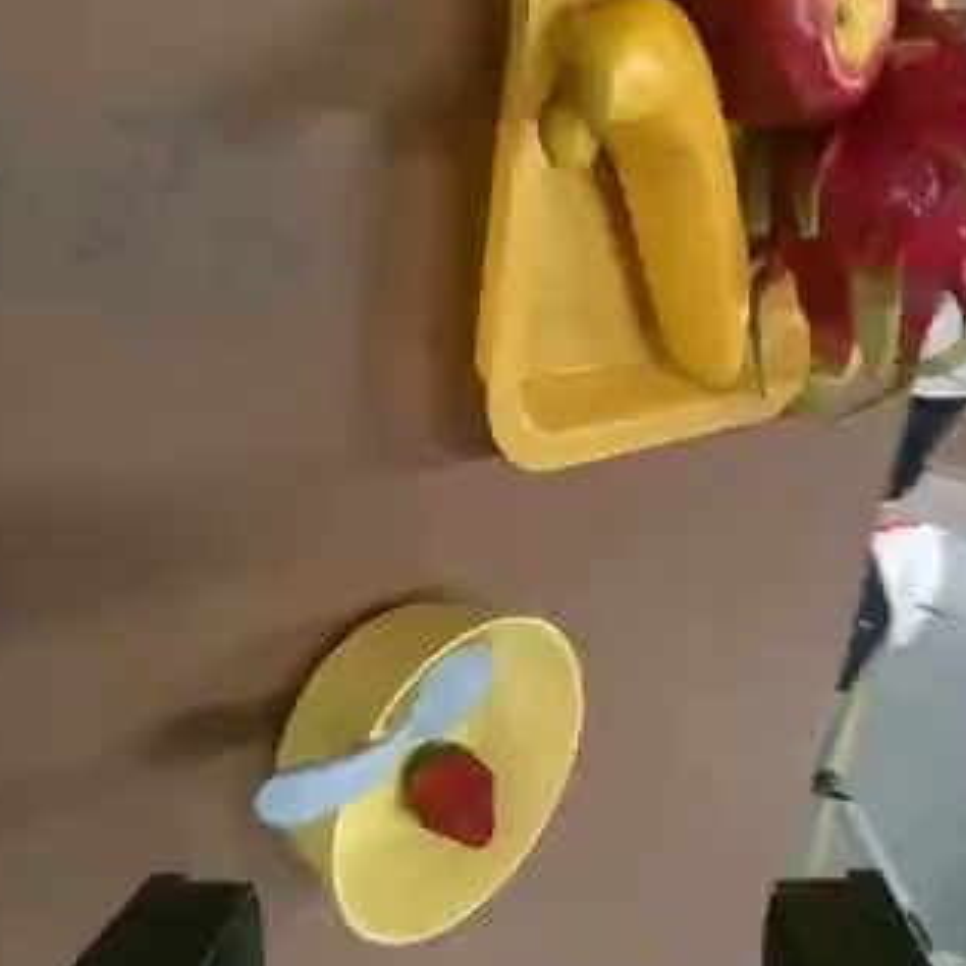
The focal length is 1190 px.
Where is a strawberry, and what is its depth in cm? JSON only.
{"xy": [453, 796], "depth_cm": 43.2}
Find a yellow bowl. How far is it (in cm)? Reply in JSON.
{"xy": [502, 710], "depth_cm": 44.5}
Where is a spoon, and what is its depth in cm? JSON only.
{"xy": [319, 790], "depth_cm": 32.1}
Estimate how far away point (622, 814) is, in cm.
59.7
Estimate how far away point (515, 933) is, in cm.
55.1
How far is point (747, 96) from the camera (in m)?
0.401
